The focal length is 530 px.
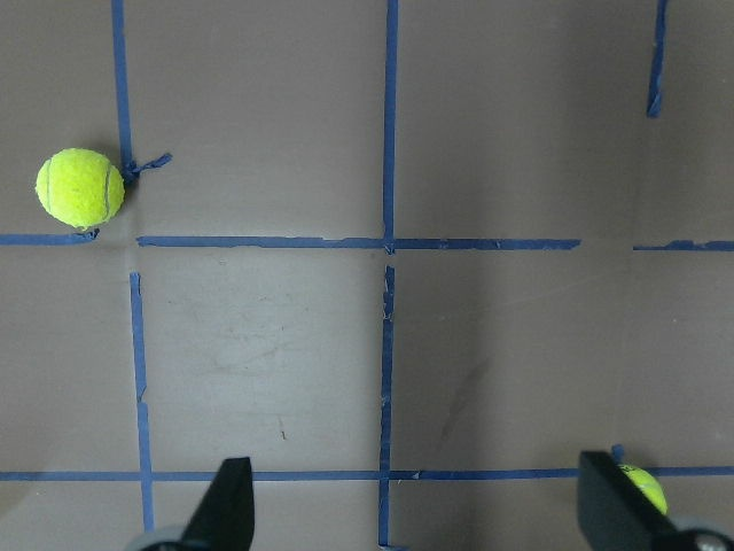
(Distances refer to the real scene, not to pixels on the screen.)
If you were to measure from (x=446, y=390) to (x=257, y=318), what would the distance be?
0.657 feet

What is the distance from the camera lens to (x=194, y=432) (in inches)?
20.85

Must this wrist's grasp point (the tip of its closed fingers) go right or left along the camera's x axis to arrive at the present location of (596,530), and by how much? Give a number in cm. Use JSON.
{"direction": "right", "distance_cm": 4.5}

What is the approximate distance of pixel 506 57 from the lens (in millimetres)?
480

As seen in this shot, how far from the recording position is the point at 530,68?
18.98 inches

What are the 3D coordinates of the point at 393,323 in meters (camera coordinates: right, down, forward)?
(0.023, 0.044, 0.518)

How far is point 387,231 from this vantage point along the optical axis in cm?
50.3

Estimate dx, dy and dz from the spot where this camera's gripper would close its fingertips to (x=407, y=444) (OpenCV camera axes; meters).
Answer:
(0.026, 0.112, 0.380)

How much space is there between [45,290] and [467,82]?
43.7 cm

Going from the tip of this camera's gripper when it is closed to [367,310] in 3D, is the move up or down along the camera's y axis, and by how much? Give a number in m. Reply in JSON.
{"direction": "up", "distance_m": 0.026}

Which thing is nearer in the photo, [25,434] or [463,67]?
[463,67]

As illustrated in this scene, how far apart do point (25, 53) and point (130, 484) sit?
417mm

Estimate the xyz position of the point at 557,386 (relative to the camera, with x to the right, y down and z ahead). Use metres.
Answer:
(0.189, 0.109, 0.536)

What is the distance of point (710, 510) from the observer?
22.32 inches

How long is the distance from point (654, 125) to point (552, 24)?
0.440ft

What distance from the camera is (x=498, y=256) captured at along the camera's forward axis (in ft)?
1.676

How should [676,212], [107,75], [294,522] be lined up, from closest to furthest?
[107,75] < [676,212] < [294,522]

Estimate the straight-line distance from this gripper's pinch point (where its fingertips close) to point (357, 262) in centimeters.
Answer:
35.5

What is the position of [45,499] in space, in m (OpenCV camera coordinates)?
(-0.329, 0.225, 0.536)

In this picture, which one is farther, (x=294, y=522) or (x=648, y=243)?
(x=294, y=522)

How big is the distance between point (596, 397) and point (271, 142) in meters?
0.407

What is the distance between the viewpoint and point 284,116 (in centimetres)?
48.1

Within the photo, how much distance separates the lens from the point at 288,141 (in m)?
0.485

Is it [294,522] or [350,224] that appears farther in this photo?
[294,522]

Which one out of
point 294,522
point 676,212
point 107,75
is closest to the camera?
point 107,75

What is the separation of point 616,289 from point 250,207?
0.362 metres

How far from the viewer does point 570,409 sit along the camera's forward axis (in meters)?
0.541
